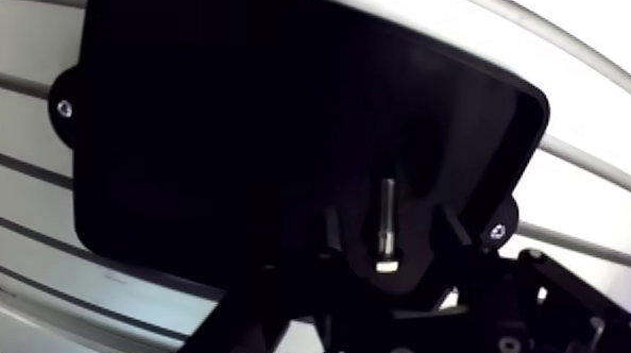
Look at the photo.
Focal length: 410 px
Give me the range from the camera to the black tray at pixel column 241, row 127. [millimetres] It's about 169 millimetres away.
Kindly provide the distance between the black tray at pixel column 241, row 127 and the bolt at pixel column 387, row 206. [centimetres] ~7.3 centimetres
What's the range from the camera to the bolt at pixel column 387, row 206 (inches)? Close to 7.2 inches.
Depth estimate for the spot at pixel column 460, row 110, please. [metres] Roughly 0.164 metres from the viewpoint.
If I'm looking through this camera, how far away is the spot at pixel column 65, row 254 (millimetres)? Maybe 220 millimetres.
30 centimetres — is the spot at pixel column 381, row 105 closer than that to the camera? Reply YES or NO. YES.
